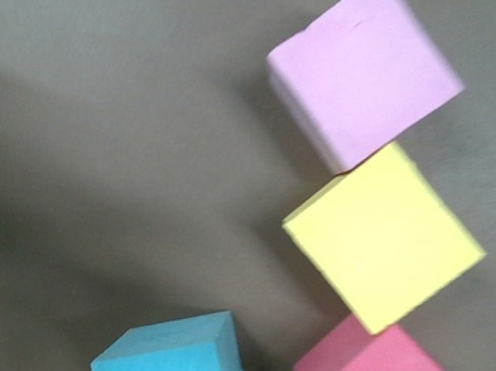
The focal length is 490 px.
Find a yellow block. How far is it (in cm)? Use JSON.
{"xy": [377, 230], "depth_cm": 21.1}
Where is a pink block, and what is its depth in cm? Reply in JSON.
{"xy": [364, 72], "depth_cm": 21.0}
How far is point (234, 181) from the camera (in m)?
0.275
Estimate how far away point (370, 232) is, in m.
0.212
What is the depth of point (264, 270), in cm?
27.5
